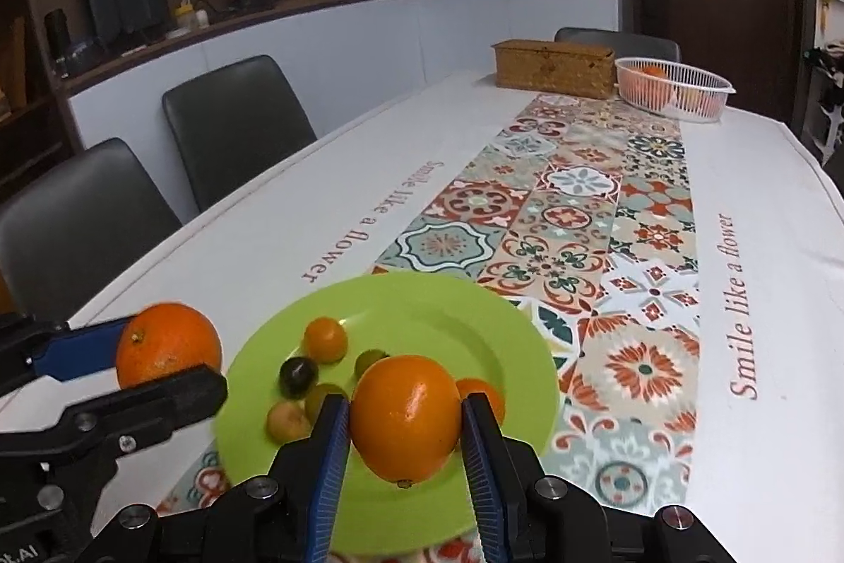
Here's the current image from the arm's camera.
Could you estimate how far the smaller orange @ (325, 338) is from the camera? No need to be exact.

29cm.

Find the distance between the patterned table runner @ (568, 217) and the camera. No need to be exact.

43cm.

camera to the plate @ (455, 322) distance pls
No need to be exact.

31cm.

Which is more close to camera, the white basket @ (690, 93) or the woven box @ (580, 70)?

The white basket.

